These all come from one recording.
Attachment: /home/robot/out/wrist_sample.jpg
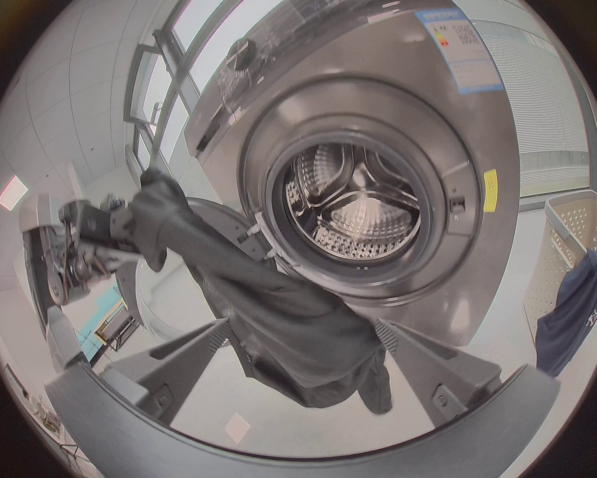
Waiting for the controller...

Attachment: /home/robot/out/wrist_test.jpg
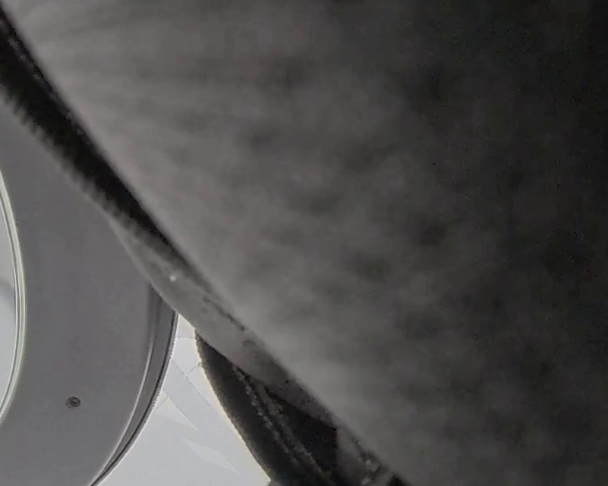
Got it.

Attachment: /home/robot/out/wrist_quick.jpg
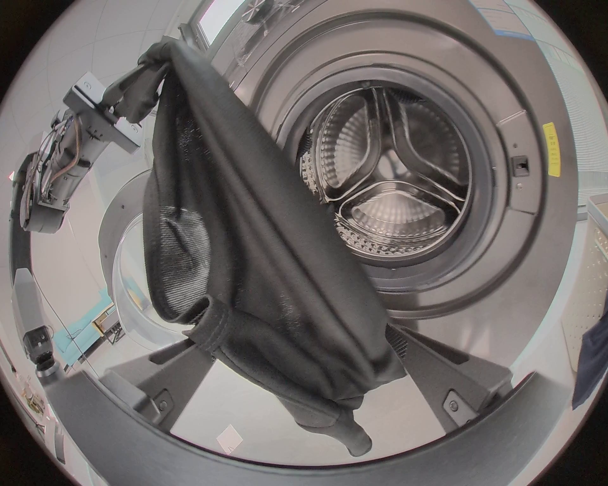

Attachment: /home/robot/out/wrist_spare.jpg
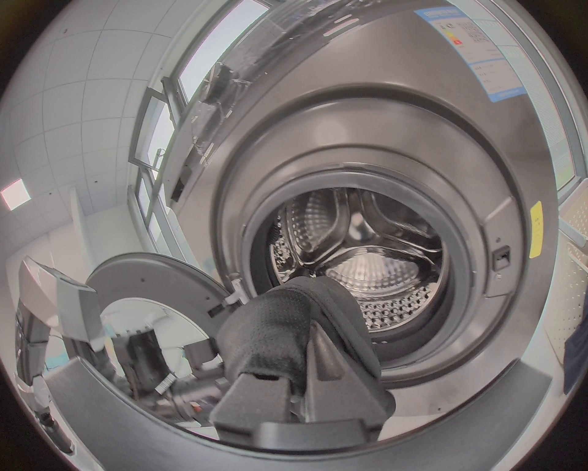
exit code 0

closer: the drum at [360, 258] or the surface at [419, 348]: the surface at [419, 348]
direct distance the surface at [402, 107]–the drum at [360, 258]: 42.1cm
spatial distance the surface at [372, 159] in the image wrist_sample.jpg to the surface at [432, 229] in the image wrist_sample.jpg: 31.2cm
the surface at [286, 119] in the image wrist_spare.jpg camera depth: 14.0cm
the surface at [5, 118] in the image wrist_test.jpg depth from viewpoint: 15.6cm
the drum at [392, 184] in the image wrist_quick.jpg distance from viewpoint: 41.4cm
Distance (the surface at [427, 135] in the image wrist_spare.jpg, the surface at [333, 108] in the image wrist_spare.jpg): 8.4cm
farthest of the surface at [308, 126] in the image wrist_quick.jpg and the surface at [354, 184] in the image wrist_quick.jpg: the surface at [354, 184] in the image wrist_quick.jpg
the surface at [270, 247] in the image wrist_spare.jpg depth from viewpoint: 29.7cm
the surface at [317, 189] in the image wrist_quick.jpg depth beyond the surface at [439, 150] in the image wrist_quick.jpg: 25.9cm
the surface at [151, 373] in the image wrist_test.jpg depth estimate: 21.8cm
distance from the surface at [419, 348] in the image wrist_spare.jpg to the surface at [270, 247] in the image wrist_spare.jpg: 29.0cm
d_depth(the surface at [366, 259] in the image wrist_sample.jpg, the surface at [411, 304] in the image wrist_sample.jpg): 8.5cm
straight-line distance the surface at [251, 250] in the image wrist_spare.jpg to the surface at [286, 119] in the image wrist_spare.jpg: 17.7cm
